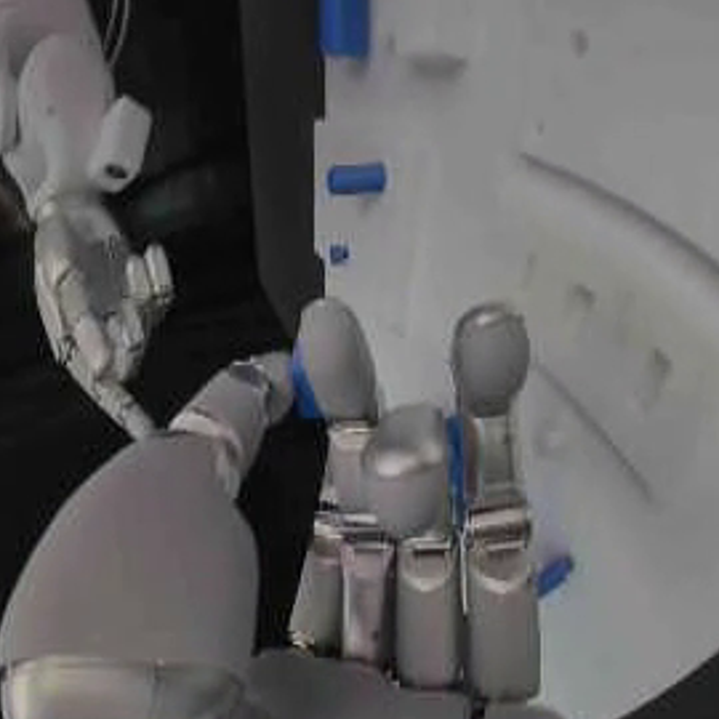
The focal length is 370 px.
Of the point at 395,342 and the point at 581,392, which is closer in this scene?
the point at 581,392

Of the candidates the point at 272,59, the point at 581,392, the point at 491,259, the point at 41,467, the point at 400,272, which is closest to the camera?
the point at 581,392

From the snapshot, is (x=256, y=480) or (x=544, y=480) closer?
(x=544, y=480)

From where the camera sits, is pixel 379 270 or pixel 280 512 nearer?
pixel 379 270

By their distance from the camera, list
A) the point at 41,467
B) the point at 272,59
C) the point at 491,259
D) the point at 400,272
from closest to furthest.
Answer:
the point at 491,259
the point at 400,272
the point at 272,59
the point at 41,467

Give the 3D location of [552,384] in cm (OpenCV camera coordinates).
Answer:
(9.0, 0.6, 15.8)

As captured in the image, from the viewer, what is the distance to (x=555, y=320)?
14.7cm

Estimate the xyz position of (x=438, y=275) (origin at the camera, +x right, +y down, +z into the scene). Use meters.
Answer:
(0.049, -0.042, 0.226)

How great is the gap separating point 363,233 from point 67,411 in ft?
3.915

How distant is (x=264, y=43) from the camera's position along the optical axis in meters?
0.443

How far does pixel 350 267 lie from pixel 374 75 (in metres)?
0.125

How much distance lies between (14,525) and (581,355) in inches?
45.49

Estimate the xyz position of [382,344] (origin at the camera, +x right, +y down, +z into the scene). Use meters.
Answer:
(0.019, -0.010, 0.305)

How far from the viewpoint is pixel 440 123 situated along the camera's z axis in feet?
0.642

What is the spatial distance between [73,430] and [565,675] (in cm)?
126.1

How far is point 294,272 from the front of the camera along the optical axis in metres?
0.525

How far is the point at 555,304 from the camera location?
0.478 feet

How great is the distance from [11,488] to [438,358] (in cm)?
117.6

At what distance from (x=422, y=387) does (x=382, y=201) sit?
0.107 meters

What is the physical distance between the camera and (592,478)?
14.2 centimetres

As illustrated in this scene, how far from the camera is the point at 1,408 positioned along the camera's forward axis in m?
0.890

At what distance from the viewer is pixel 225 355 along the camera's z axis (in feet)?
3.978

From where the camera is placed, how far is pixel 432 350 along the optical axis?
0.244m
